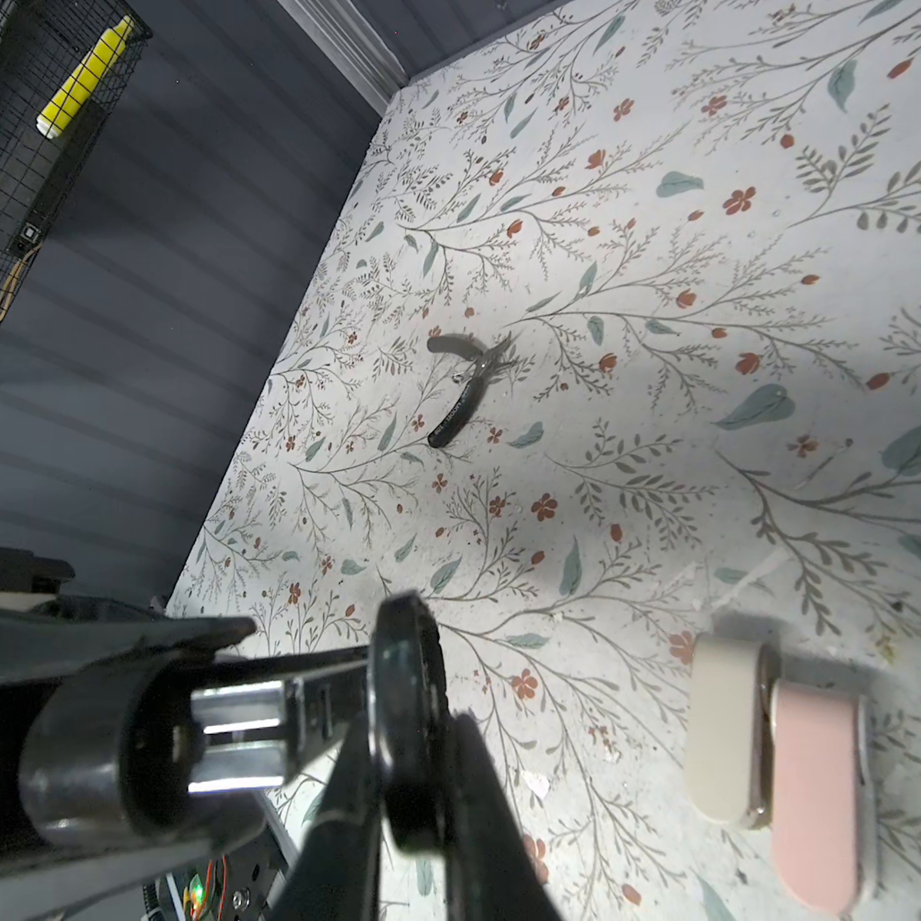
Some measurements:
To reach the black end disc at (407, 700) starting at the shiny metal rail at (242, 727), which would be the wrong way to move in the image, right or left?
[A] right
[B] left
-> B
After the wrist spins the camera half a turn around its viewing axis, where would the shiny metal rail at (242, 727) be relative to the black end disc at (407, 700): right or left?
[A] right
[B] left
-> A
